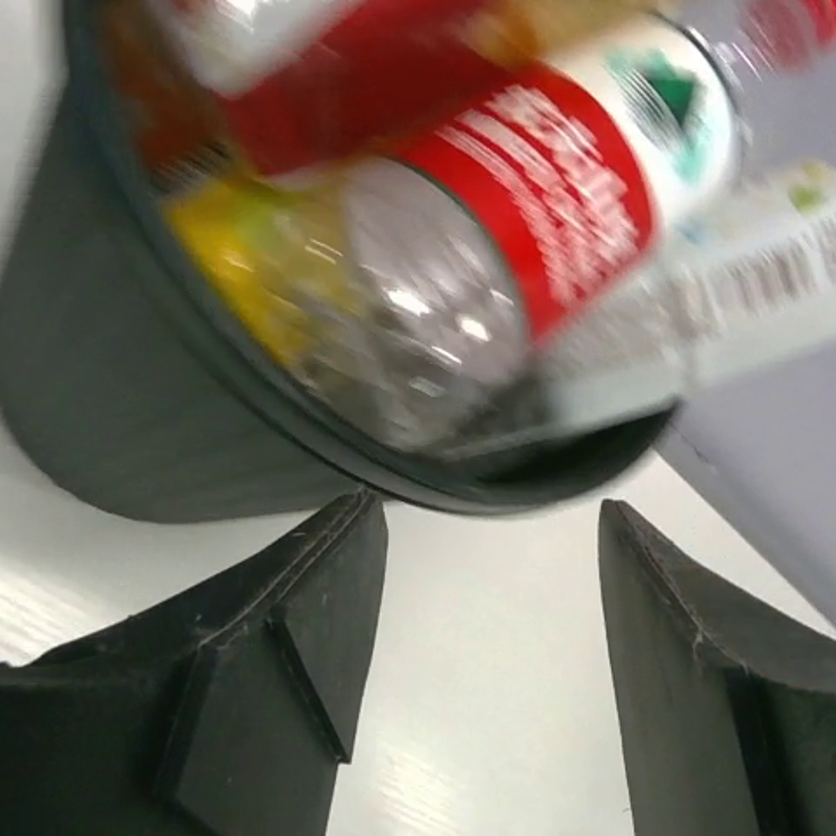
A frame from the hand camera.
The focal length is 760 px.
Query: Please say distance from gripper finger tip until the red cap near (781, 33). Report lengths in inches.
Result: roughly 7.1 inches
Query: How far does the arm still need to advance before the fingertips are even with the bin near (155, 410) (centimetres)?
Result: roughly 6.8 centimetres
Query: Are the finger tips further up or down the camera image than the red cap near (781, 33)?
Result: down
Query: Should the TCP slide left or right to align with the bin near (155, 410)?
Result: left
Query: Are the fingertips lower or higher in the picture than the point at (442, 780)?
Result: higher
